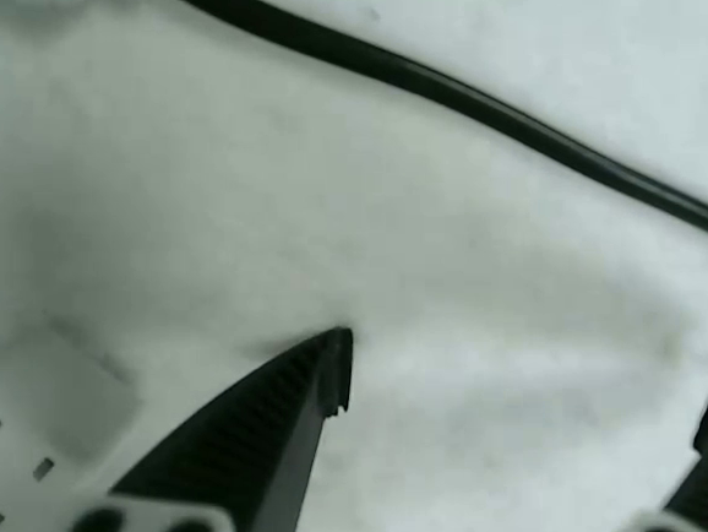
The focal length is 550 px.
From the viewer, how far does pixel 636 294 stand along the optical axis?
146mm

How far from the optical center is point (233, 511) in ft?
0.26

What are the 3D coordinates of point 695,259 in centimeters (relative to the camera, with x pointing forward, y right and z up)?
(14.1, 8.7, 0.2)

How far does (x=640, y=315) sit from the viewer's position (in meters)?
0.15

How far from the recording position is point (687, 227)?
138 mm

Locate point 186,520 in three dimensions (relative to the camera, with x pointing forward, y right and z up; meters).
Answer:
(0.074, -0.022, -0.034)

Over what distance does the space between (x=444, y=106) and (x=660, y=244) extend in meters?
0.07

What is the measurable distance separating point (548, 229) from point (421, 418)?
0.07 metres

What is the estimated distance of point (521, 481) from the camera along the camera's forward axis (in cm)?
17.0

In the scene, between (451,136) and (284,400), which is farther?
(451,136)

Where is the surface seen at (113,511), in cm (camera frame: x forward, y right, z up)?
(7.5, -3.2, -3.3)

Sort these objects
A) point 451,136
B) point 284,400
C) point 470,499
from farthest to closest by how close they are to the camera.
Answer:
point 470,499
point 451,136
point 284,400

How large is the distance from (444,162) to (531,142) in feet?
0.07

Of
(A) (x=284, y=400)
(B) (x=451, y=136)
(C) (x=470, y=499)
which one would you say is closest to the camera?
(A) (x=284, y=400)

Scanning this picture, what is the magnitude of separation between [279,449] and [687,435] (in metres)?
0.13

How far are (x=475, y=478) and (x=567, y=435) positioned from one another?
30 millimetres

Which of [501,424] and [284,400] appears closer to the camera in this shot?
[284,400]

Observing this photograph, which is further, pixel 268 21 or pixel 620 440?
pixel 620 440

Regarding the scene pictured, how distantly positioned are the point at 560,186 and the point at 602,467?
8.8 cm

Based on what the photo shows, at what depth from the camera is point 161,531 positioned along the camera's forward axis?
7.2 centimetres

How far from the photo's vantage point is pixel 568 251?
0.467 ft

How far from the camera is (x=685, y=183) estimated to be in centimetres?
13.4

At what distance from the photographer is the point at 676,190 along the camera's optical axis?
135mm
